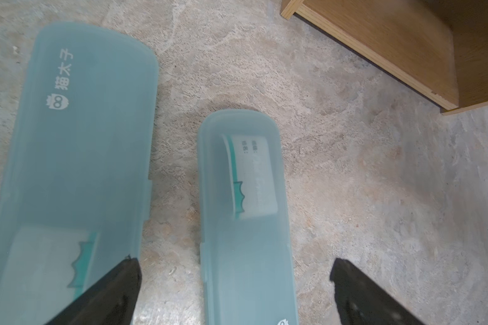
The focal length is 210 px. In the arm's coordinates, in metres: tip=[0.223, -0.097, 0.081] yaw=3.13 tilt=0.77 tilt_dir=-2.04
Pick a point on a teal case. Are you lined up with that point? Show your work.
Teal case: pixel (244, 210)
Where the gripper would land if lowered vertically: (205, 239)
Gap right in the picture ≈ 0.031 m
Gap up in the picture ≈ 0.017 m
Picture right, in the arm's axes = (cos(yaw), sin(yaw)) = (cos(3.13), sin(3.13)) = (-1.000, 0.012)
Picture up, in the arm's axes = (-sin(yaw), cos(yaw)) = (-0.012, -1.000)
Move = gap right * picture right + gap up * picture up = 0.031 * (-1.000, 0.012) + 0.017 * (-0.012, -1.000) = (-0.031, -0.017) m
New position = tip + move = (0.223, -0.097) + (-0.031, -0.017) = (0.192, -0.114) m
Length of the move = sqrt((-0.031)^2 + (-0.017)^2) = 0.035 m
Lined up (within 0.02 m)? 0.035 >= 0.02, so no
